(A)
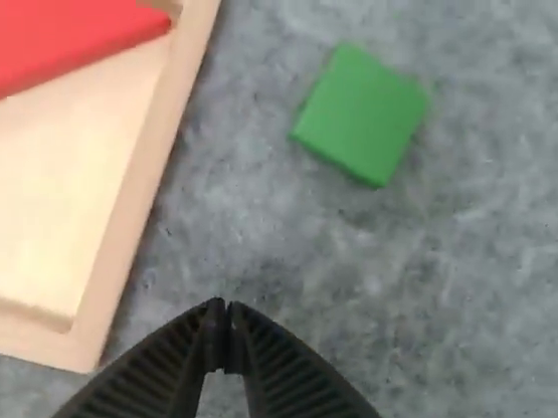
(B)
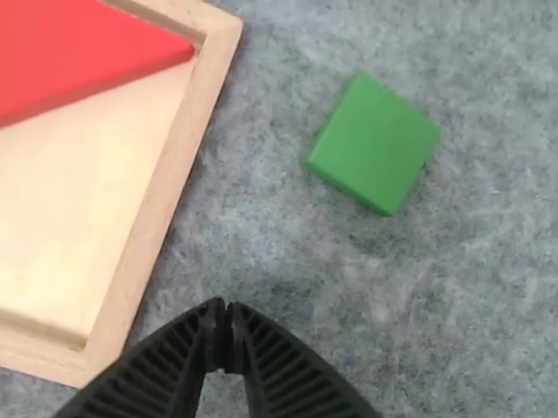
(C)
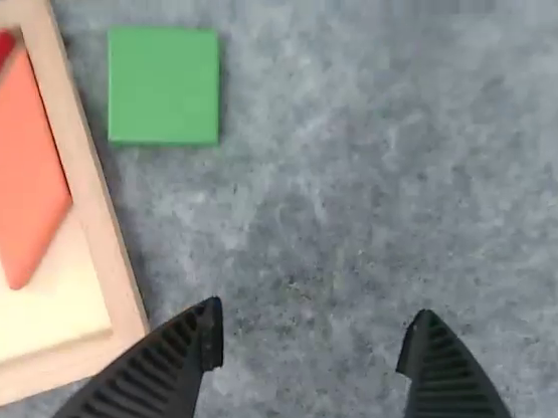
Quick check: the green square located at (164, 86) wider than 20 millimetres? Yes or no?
Yes

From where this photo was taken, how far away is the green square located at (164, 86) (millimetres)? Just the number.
147

